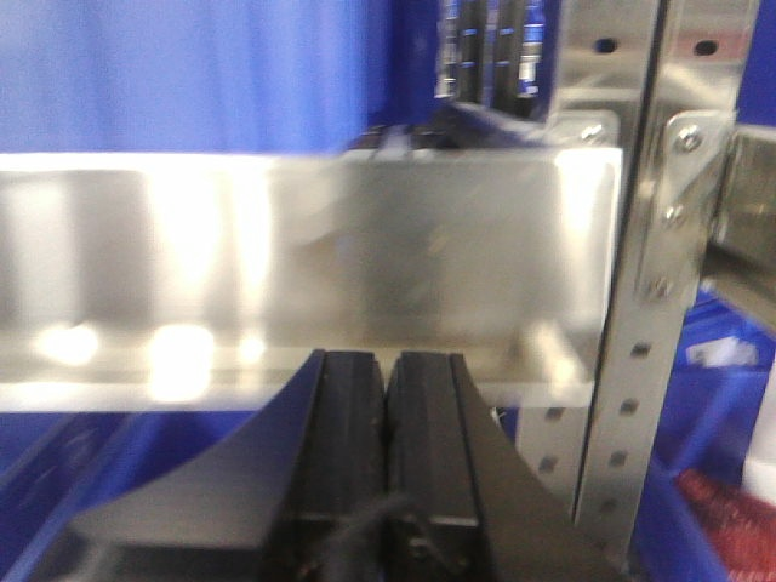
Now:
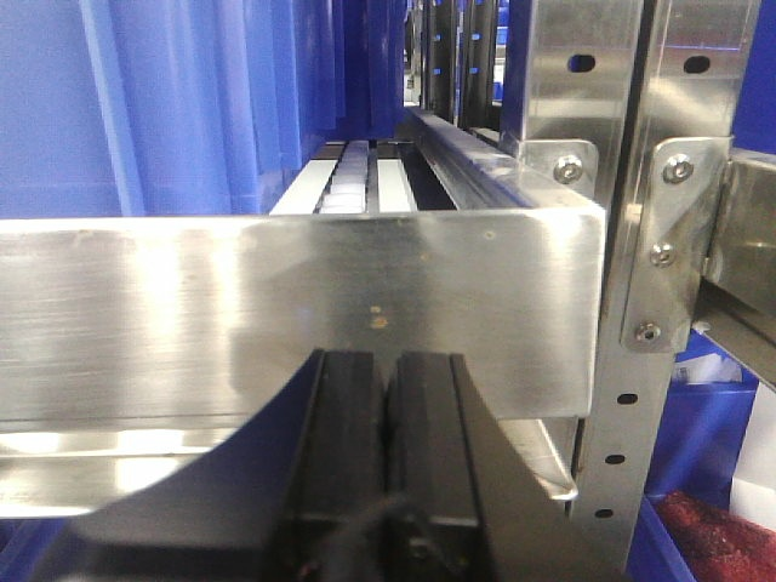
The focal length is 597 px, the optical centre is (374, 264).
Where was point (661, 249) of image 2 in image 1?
[674, 209]
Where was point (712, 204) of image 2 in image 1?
[718, 172]
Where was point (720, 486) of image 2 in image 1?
[733, 466]
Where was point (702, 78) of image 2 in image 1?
[711, 61]
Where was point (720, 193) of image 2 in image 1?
[726, 162]
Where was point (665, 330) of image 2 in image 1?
[675, 286]
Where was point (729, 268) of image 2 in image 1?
[733, 228]
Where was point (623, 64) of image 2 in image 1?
[642, 47]
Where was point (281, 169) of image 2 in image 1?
[340, 139]
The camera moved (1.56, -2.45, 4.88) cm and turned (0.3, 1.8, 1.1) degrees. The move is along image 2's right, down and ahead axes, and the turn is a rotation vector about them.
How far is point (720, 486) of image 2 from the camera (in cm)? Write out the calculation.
Same point in image 1: (733, 466)
Lens distortion: small
Without the rotation = (733, 466) rotated by (-0.3, -1.8, -1.1) degrees = (712, 459)
Disparity in y = 459 - 486 = -27 px
Pixels from centre = 459 - 264 = 195 px
Depth = (focal length * move down - pixels from centre * move ahead) / disparity = (597 * (-2.45) - 195 * 4.88) / (-27) = (-1462.65 - 951.6) / (-27) = -2414.25 / (-27) = 89.4 cm
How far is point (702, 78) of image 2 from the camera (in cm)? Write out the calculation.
Same point in image 1: (711, 61)
Lens distortion: small
Without the rotation = (711, 61) rotated by (-0.3, -1.8, -1.1) degrees = (682, 62)
Disparity in x = 682 - 702 = -20 px
Pixels from centre = 682 - 374 = 308 px
Depth = (focal length * move right - pixels from centre * move ahead) / disparity = (597 * 1.56 - 308 * 4.88) / (-20) = (931.32 - 1503.04) / (-20) = -571.72 / (-20) = 28.6 cm
